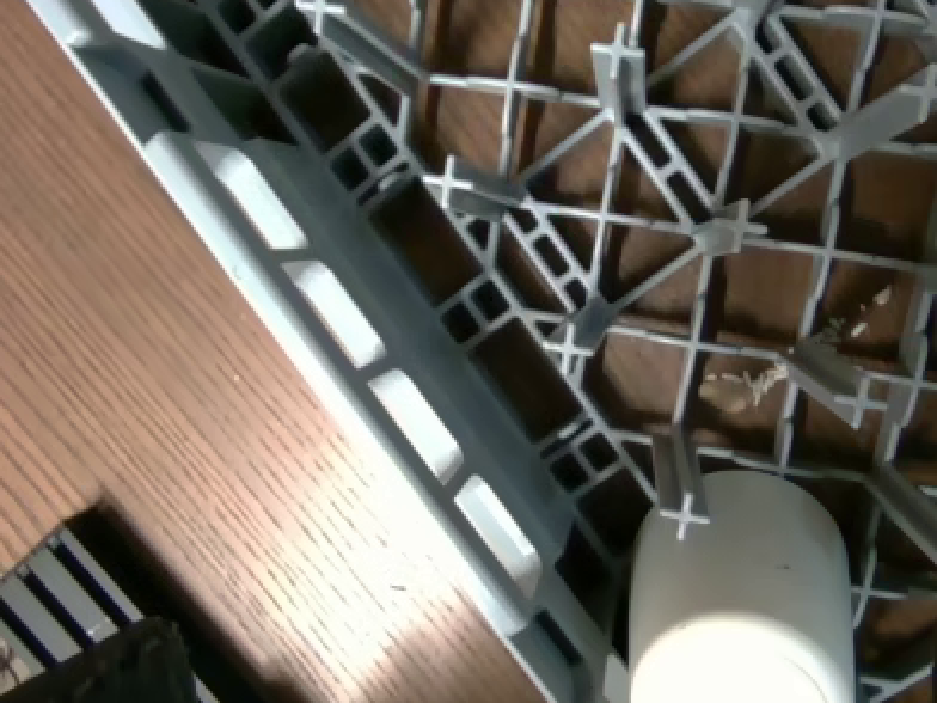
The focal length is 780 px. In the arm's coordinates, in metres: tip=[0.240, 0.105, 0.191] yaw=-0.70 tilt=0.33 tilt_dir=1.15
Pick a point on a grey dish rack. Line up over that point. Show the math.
Grey dish rack: pixel (213, 44)
Going straight down, the gripper lands at: (598, 399)
Gap right in the image ≈ -0.138 m
Gap up in the image ≈ 0.125 m
Image right, in the arm's axes = (cos(yaw), sin(yaw)) = (cos(-0.70), sin(-0.70)) = (0.765, -0.644)
Image up, in the arm's axes = (-sin(yaw), cos(yaw)) = (0.644, 0.765)
Move = gap right × image right + gap up × image up = -0.138 × (0.765, -0.644) + 0.125 × (0.644, 0.765) = (-0.025, 0.184) m
Target = tip + move = (0.240, 0.105) + (-0.025, 0.184) = (0.215, 0.289) m
Length of the move = √((-0.025)² + 0.184²) = 0.186 m
Lined up before the move (within 0.02 m)? 0.186 ≥ 0.02, so no
